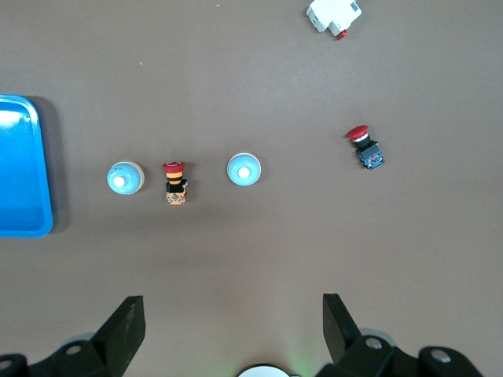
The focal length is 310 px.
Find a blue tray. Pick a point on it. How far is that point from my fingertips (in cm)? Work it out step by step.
Where the fingertips would meet: pixel (233, 300), depth ≈ 16.4 cm
Blue tray: pixel (25, 202), depth ≈ 59.2 cm
Ahead = object depth - fingertip depth = 59.2 - 16.4 = 42.8 cm
Right of the fingertips ≈ -43.7 cm
Down from the fingertips ≈ -3.5 cm
Total distance = √(ahead² + right² + down²) = √(42.8² + (-43.7)² + (-3.5)²) = 61.3 cm
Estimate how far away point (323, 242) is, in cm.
62.7
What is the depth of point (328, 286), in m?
0.653
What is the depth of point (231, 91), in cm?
55.2
